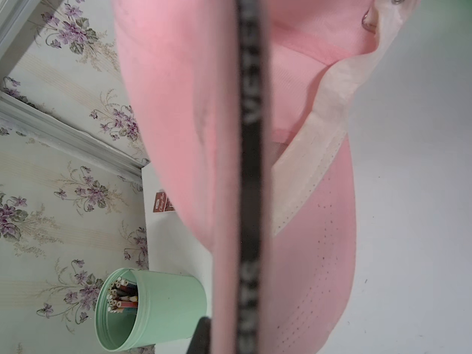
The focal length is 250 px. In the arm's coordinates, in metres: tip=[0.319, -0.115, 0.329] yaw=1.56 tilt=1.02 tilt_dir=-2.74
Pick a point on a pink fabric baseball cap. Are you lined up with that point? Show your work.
Pink fabric baseball cap: at (334, 57)
Where the gripper would land if lowered vertically: (353, 312)
Offset right in the image ≈ 0.054 m (measured in the arm's xy plane; from this camera angle, the point appears left of the landing spot)
Offset up in the image ≈ 0.149 m
Image right, in the arm's axes = (cos(yaw), sin(yaw)) = (cos(1.56), sin(1.56)) = (0.011, 1.000)
Image up, in the arm's axes = (-sin(yaw), cos(yaw)) = (-1.000, 0.011)
Move = offset right × image right + offset up × image up = 0.054 × (0.011, 1.000) + 0.149 × (-1.000, 0.011) = (-0.148, 0.056) m
Goal = tip + move = (0.319, -0.115) + (-0.148, 0.056) = (0.171, -0.059) m
Length of the move = √((-0.148)² + 0.056²) = 0.158 m
Lined up (within 0.02 m)? 0.158 ≥ 0.02, so no
